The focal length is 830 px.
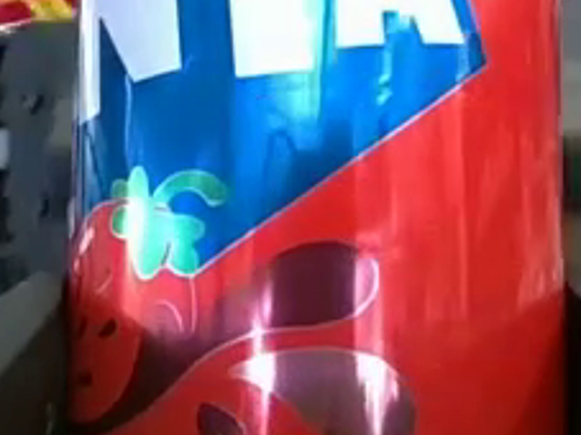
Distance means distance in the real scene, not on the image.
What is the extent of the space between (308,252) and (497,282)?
1.9cm

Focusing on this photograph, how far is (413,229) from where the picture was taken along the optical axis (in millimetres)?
81

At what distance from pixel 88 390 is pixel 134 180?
23 mm

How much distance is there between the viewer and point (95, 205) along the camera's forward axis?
9.0cm

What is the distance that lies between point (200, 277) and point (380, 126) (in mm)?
23

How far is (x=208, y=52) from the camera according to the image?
8.3 centimetres

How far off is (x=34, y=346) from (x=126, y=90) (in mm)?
28

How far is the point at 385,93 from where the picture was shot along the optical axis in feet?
0.267

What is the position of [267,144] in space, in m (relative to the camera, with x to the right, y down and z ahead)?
(-0.002, -0.007, 0.081)

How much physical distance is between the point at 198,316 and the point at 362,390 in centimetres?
1.7

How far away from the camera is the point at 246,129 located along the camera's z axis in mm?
82

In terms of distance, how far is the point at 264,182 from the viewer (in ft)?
0.266

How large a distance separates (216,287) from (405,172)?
0.071 feet

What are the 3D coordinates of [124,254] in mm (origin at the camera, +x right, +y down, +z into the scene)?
(-18, 4, 86)

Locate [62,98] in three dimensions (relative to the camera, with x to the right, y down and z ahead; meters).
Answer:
(-0.050, -0.026, 0.177)

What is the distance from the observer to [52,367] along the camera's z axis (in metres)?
0.092

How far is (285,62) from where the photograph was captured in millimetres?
81

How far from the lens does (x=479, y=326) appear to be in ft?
0.274
